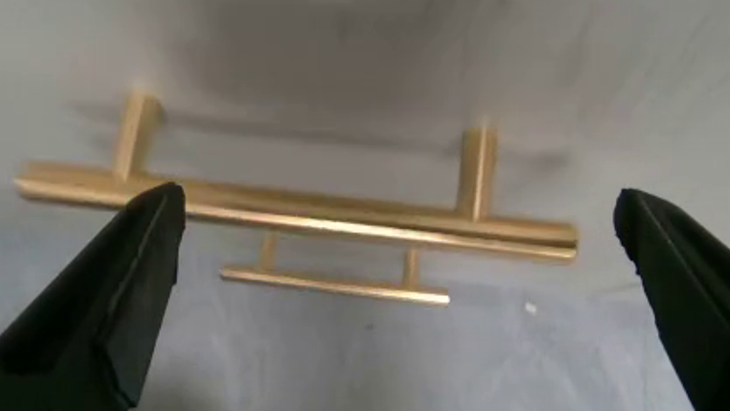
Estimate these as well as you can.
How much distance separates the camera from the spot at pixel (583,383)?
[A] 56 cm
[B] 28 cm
[A]
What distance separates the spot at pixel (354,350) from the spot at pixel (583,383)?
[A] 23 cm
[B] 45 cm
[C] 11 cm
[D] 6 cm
[A]
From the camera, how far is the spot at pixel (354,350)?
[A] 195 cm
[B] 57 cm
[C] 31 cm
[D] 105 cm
[B]
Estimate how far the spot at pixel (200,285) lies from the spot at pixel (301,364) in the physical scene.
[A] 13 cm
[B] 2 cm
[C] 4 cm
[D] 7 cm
[A]
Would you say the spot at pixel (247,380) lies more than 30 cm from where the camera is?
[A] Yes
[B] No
[A]
